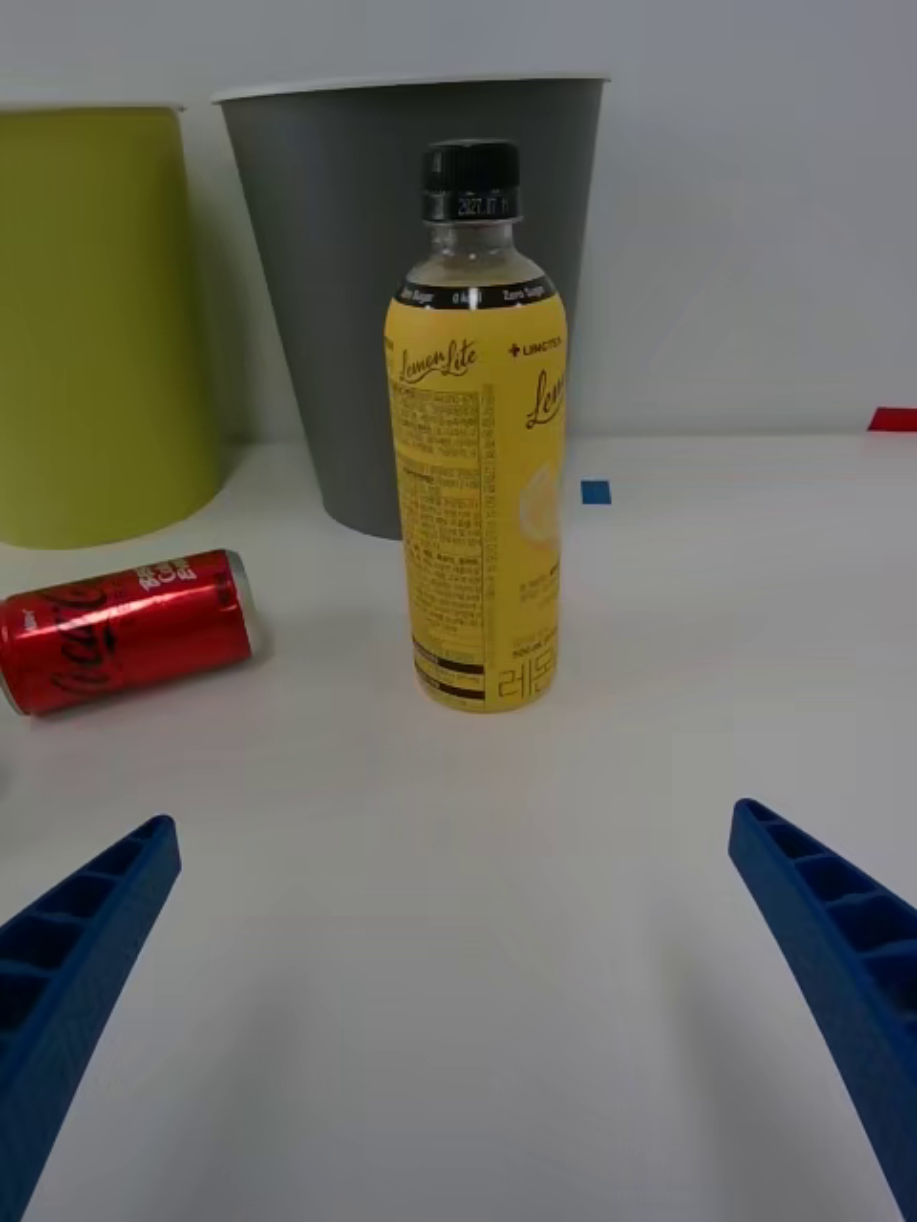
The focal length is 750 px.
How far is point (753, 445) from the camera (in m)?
0.555
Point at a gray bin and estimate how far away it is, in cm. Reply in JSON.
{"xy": [344, 289], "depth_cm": 36.6}
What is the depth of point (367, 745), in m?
0.307
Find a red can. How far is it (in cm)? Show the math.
Position in the image: (128, 629)
Edges: (110, 575), (138, 690)
Size in pixels = √((138 − 110)² + (690 − 575)²) = 118 px
Real size ≈ 5.2 cm
Distance from the camera = focal length × real size ÷ size in pixels = 750 × 5.2 ÷ 118 = 33.1 cm
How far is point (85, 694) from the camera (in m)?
0.320
